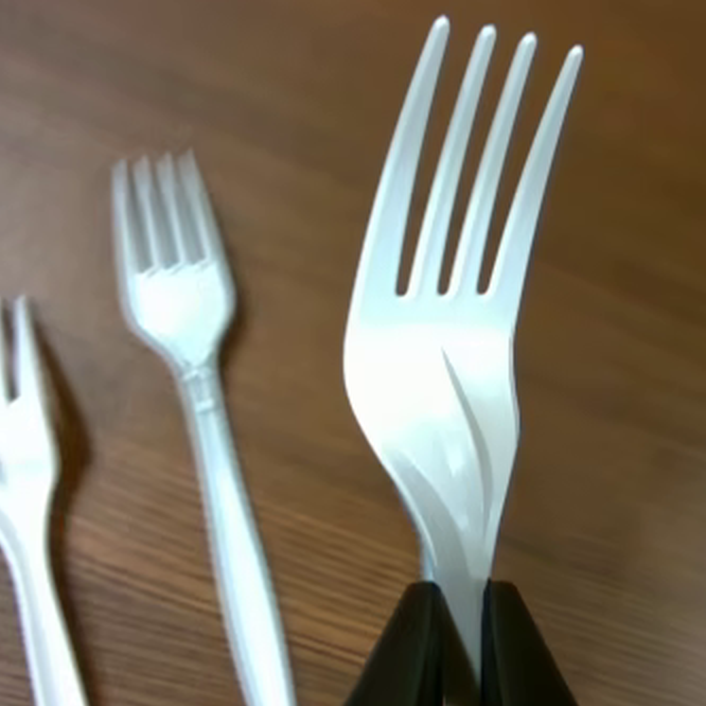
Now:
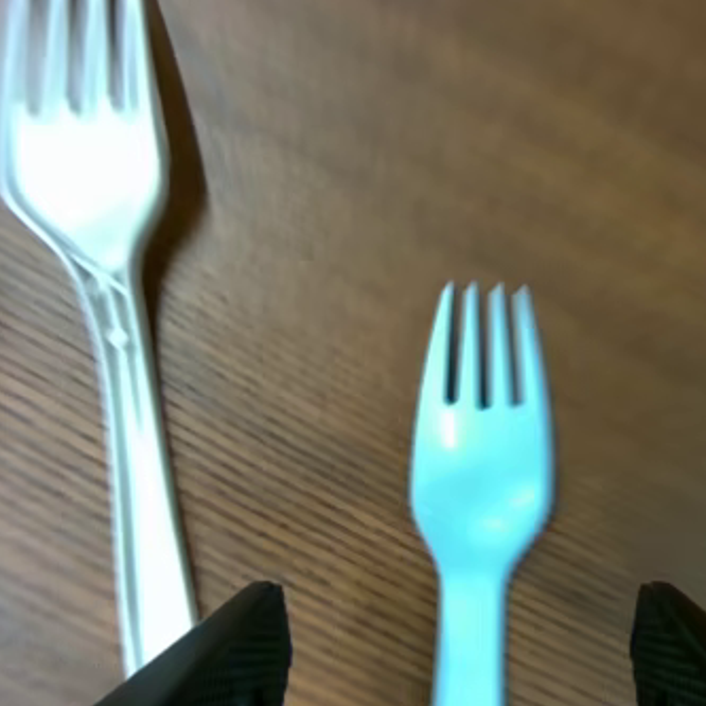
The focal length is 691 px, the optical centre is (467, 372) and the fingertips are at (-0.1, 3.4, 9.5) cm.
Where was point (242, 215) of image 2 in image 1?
[271, 324]
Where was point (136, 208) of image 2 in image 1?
[215, 322]
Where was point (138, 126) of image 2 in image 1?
[212, 271]
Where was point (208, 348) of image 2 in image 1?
[259, 410]
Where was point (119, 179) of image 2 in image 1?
[202, 304]
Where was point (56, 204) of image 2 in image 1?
[160, 326]
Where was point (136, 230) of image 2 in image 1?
[215, 335]
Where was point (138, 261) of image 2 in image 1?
[216, 356]
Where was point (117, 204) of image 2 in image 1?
[200, 321]
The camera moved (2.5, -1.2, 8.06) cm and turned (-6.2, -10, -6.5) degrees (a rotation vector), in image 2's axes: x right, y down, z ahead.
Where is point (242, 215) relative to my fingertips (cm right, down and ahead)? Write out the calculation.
Match in image 1: (271, 324)
Lens distortion: small
Corrected for the turn = (271, 324) rotated by (6.2, 10, 6.5) degrees = (405, 236)
Parallax in x = 405 - 242 = 163 px
Pixels from centre = 405 - 467 = -62 px
Depth = (focal length × move right - pixels from centre × move ahead) / parallax = (691 × 2.5 - (-62) × 8.06) / 163 = (1727.5 - (-499.72)) / 163 = 2227.22 / 163 = 13.7 cm
Right of the camera = (x - centre x) × depth / focal length = (242 - 467) × 13.7 / 691 = -4.5 cm
Down from the camera = (y - centre y) × depth / focal length = (215 - 372) × 13.7 / 691 = -3.1 cm
Offset = (right, down, depth) - fingertips = (-4.5, -3.1, 13.7) - (-0.1, 3.4, 9.5) = (-4.4, -6.5, 4.2) cm
Between the fingers? no
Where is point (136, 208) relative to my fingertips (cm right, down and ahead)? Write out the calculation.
Match in image 1: (215, 322)
Lens distortion: small
Corrected for the turn = (215, 322) rotated by (6.2, 10, 6.5) degrees = (353, 229)
Parallax in x = 353 - 136 = 217 px
Pixels from centre = 353 - 467 = -114 px
Depth = (focal length × move right - pixels from centre × move ahead) / parallax = (691 × 2.5 - (-114) × 8.06) / 217 = (1727.5 - (-918.84)) / 217 = 2646.34 / 217 = 12.2 cm
Right of the camera = (x - centre x) × depth / focal length = (136 - 467) × 12.2 / 691 = -5.8 cm
Down from the camera = (y - centre y) × depth / focal length = (208 - 372) × 12.2 / 691 = -2.9 cm
Offset = (right, down, depth) - fingertips = (-5.8, -2.9, 12.2) - (-0.1, 3.4, 9.5) = (-5.7, -6.3, 2.7) cm
Between the fingers? no
